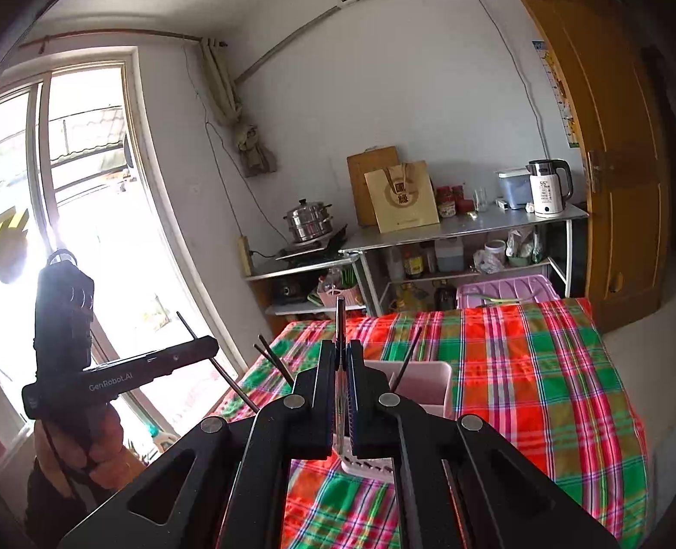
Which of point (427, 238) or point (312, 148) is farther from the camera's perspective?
point (312, 148)

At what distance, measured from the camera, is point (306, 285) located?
1592 millimetres

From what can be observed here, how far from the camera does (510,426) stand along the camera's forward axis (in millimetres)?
265

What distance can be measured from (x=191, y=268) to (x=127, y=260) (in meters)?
1.477

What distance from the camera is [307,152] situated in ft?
5.226

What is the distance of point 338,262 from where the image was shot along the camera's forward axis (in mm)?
1262

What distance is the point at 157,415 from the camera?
966mm

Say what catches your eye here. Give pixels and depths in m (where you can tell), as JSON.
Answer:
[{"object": "thin metal utensil", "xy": [340, 316]}, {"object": "holder", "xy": [425, 380], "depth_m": 0.282}]

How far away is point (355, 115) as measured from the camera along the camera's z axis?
1391 mm

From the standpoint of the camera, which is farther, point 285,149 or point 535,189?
point 285,149

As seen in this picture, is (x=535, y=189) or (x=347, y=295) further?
(x=347, y=295)

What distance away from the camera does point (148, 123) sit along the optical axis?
98.2 centimetres

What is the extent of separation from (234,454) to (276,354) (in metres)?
0.609

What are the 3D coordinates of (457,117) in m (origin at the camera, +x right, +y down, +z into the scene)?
(0.663, -0.882, 1.183)

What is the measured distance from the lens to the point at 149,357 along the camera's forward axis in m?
0.138

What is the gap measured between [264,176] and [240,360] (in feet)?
4.105

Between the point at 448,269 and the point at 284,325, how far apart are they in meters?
1.118

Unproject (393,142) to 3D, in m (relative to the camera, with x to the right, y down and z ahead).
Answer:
(0.324, -0.771, 1.387)
